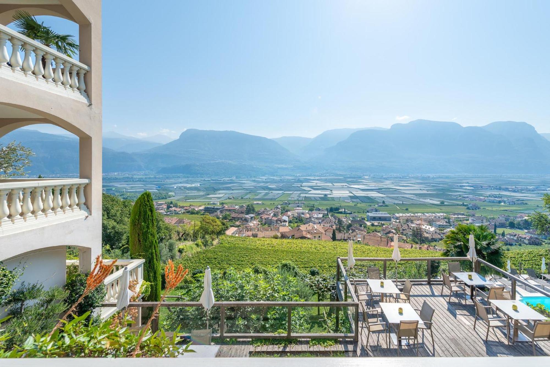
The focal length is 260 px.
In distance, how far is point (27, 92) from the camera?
157 inches

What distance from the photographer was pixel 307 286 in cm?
1038

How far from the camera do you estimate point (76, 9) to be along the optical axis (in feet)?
15.7

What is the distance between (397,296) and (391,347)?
2180 millimetres

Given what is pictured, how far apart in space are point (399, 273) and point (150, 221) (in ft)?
33.3

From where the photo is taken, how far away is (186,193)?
63.8 metres

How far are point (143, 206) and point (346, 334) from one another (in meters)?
6.40

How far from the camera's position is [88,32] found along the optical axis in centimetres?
514

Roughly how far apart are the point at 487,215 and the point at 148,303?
55.5m

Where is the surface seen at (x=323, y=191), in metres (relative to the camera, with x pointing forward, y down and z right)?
(77.50, 2.34, 14.23)

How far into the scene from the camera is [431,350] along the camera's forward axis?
16.3ft

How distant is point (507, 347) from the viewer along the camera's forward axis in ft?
16.5

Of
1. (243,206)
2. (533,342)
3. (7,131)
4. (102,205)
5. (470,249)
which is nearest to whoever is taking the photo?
(533,342)

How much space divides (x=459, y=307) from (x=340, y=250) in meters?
18.4

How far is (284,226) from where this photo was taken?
120 ft

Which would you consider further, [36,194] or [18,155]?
[18,155]

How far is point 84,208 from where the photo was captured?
5.03 metres

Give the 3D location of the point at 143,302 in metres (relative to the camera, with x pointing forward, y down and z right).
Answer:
(5.28, 2.39, -2.62)

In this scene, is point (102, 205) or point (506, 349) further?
point (102, 205)

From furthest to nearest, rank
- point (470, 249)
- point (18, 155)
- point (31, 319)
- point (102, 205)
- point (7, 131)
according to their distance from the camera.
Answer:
point (102, 205) → point (18, 155) → point (470, 249) → point (7, 131) → point (31, 319)

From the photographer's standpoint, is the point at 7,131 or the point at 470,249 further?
the point at 470,249

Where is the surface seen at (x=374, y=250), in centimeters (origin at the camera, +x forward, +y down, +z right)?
(2347, 598, 888)

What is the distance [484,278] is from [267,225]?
3182 cm
